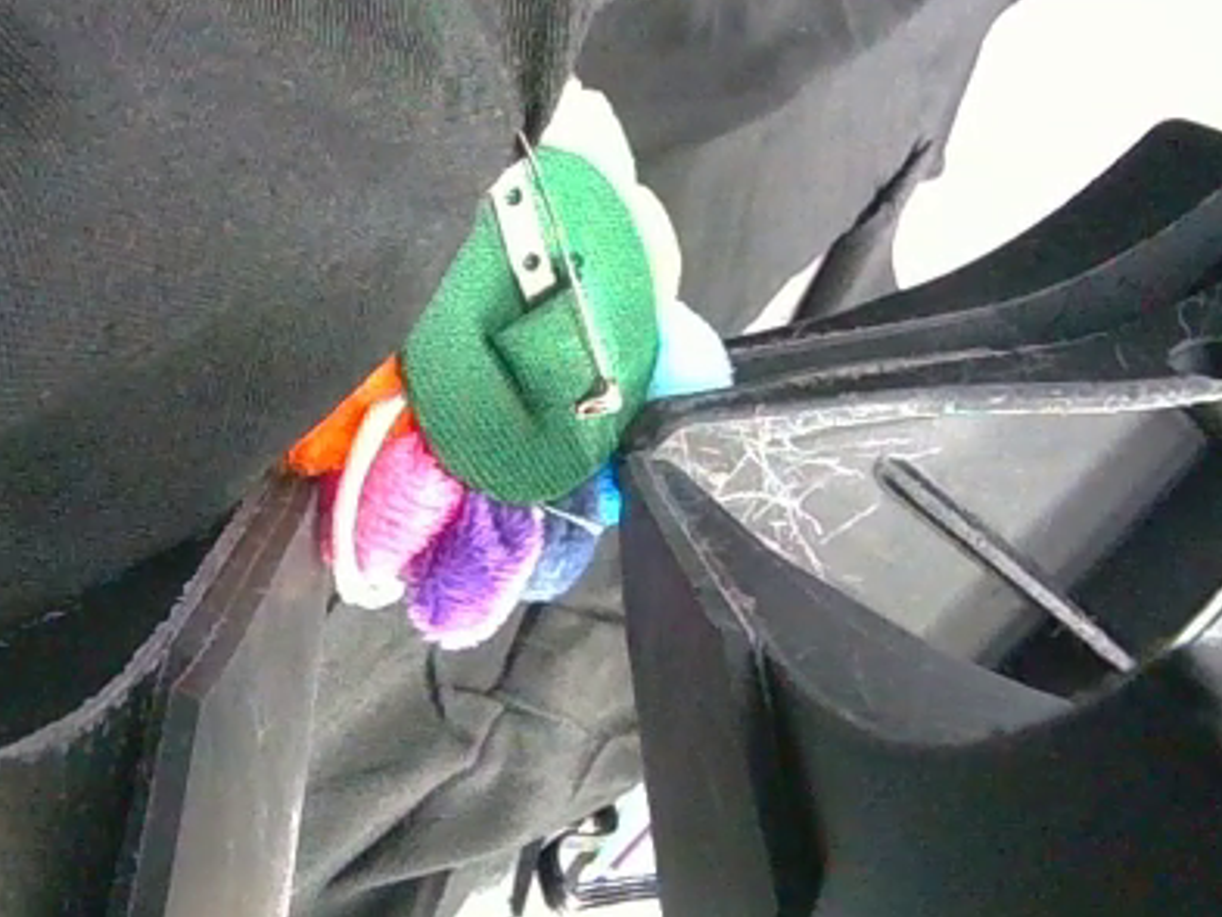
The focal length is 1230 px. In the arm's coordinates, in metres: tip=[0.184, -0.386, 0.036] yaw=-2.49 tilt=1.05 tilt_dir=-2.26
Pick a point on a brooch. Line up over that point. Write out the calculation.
Brooch: at (527, 359)
Going straight down, the gripper lands at: (469, 482)
Offset right in the picture ~ 0.004 m
Offset up in the picture ~ 0.020 m
Picture right, in the arm's axes = (cos(yaw), sin(yaw)) = (cos(-2.49), sin(-2.49)) = (-0.795, -0.606)
Picture up, in the arm's axes = (-sin(yaw), cos(yaw)) = (0.606, -0.795)
Move = offset right * picture right + offset up * picture up = 0.004 * (-0.795, -0.606) + 0.020 * (0.606, -0.795) = (0.009, -0.018) m
New position = tip + move = (0.184, -0.386) + (0.009, -0.018) = (0.193, -0.404) m
Distance to move = sqrt(0.009**2 + (-0.018)**2) = 0.02012 m
Lined up before the move (within 0.02 m)? 0.02012 >= 0.02, so no
